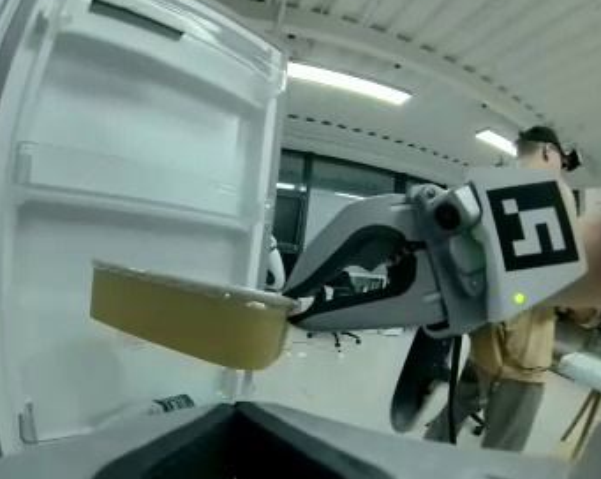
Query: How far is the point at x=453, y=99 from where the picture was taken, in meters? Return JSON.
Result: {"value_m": 2.749}
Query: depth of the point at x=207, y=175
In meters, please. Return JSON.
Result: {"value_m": 0.407}
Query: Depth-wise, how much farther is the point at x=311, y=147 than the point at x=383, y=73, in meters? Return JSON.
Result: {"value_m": 1.389}
